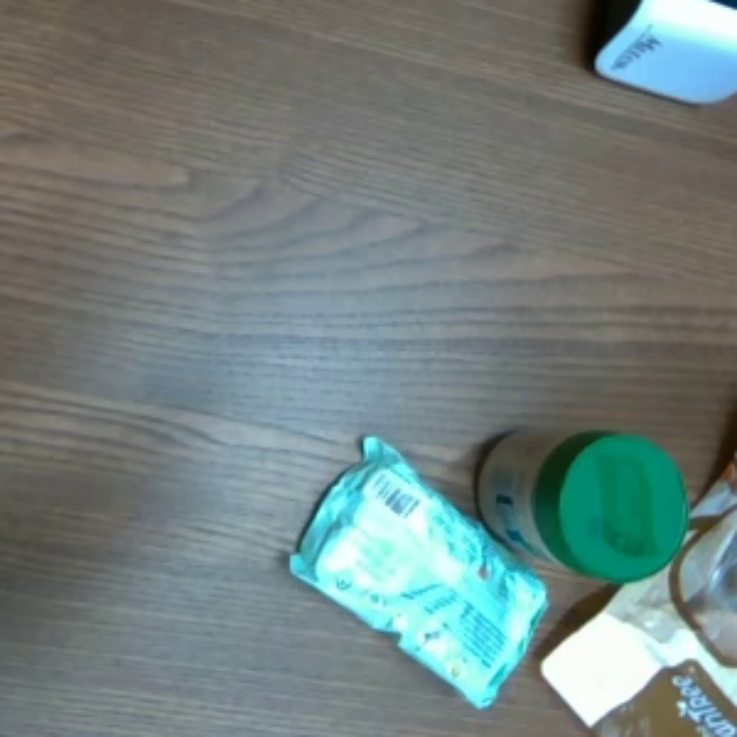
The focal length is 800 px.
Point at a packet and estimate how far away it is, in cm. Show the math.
Position in the image: (396, 556)
Endpoints: (327, 499), (528, 646)
Span in the image = √((528 − 327)² + (646 − 499)²) = 249 px
Physical span ≈ 12.1 cm
Distance from the camera = focal length × physical span / span in the image = 800 × 12.1 / 249 = 38.9 cm
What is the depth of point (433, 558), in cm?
39.1
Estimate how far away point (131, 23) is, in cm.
41.5
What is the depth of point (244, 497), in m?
0.40
